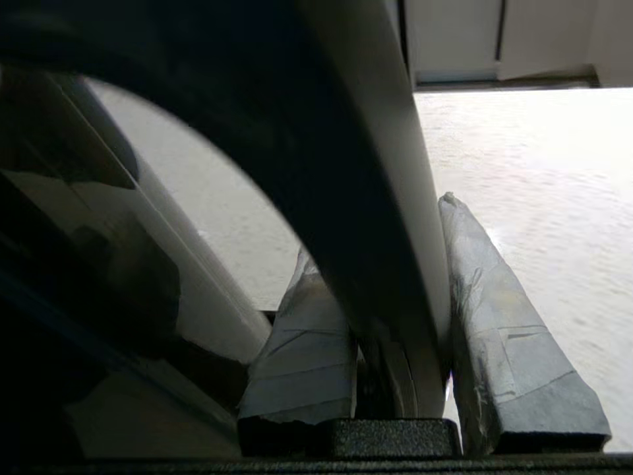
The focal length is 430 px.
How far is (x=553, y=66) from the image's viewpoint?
1470 millimetres

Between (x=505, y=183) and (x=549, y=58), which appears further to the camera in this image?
(x=549, y=58)

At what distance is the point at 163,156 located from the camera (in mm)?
472

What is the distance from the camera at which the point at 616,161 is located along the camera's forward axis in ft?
1.049

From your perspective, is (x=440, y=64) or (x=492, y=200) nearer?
(x=492, y=200)

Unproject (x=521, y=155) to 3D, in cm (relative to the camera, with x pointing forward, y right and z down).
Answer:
(35.1, 17.8, -7.2)

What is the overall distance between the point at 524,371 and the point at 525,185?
302 mm

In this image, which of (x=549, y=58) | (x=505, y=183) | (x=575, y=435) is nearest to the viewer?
(x=575, y=435)

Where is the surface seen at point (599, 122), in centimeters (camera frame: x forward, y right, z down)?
(35.1, 25.1, -10.3)

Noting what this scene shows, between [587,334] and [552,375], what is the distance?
22.5 cm

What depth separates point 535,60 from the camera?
4.798ft

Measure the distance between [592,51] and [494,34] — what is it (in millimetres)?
343

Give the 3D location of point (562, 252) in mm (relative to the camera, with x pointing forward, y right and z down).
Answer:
(285, 175, 11)

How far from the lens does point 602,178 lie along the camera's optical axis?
1.029 ft

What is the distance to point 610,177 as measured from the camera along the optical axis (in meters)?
0.312

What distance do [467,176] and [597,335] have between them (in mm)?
163

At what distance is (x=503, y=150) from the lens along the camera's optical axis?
1.181 ft

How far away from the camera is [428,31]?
1.464 metres

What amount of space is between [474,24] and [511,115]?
1.250 meters

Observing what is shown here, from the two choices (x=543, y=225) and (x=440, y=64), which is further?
(x=440, y=64)

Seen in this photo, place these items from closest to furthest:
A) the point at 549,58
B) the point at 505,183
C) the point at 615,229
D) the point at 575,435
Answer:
1. the point at 575,435
2. the point at 615,229
3. the point at 505,183
4. the point at 549,58

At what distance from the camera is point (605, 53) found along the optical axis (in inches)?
50.90

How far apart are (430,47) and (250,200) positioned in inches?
54.21
